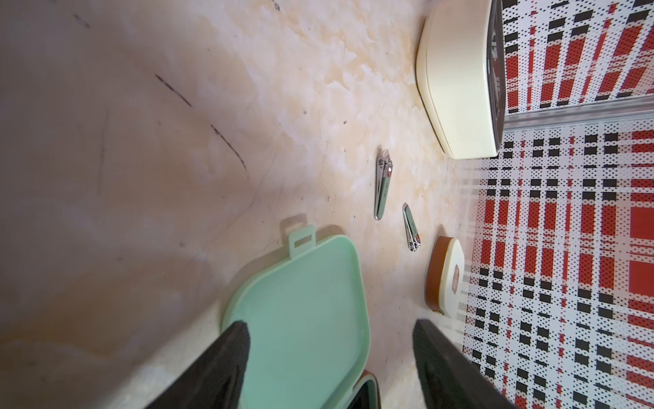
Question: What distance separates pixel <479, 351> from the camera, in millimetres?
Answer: About 650 millimetres

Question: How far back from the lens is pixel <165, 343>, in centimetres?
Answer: About 9.1 centimetres

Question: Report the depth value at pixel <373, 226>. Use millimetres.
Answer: About 213 millimetres

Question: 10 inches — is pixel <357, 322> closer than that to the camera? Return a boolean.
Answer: True

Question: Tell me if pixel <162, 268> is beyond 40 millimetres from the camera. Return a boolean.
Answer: True

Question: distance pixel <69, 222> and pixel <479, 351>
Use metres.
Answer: About 0.866 metres

